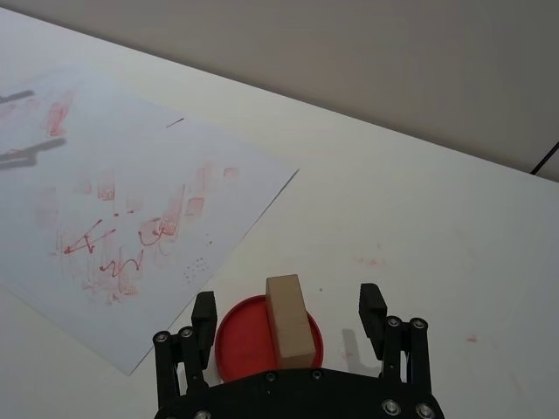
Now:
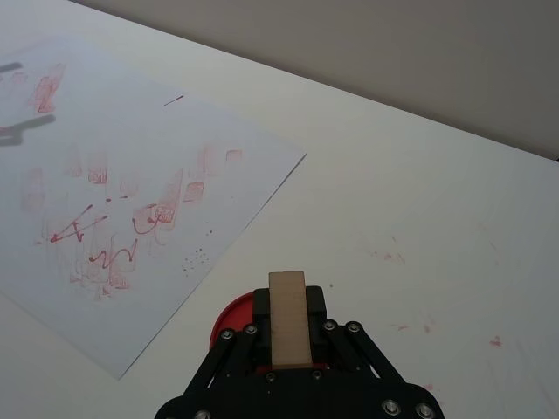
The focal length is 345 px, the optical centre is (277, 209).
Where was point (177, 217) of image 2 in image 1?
[180, 230]
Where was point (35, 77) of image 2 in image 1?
[47, 103]
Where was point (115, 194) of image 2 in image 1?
[122, 209]
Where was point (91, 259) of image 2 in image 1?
[101, 269]
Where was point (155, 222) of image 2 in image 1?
[159, 234]
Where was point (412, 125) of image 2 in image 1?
[395, 142]
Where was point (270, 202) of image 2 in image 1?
[264, 215]
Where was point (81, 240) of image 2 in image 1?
[92, 251]
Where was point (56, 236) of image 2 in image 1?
[69, 248]
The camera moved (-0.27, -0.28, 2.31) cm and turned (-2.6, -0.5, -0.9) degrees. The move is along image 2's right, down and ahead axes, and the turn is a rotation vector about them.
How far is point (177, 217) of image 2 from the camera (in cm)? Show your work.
Match in image 1: (180, 230)
Lens distortion: small
With the camera's turn undone = (180, 230) rotated by (2.6, 0.5, 0.9) degrees = (183, 213)
Disparity in x = 183 − 177 = 6 px, too small to triangulate
Depth ≈ 23.7 cm
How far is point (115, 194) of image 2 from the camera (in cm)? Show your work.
Match in image 1: (122, 209)
Lens distortion: small
With the camera's turn undone = (122, 209) rotated by (2.6, 0.5, 0.9) degrees = (126, 191)
Disparity in x = 126 − 115 = 11 px
Pixels from centre = 126 − 277 = -151 px
Depth = (focal length × move right − pixels from centre × move ahead) / disparity = (345 × (-0.27) − (-151) × 2.31) / 11 = (-93.15 − (-348.81)) / 11 = 255.66 / 11 = 23.2 cm
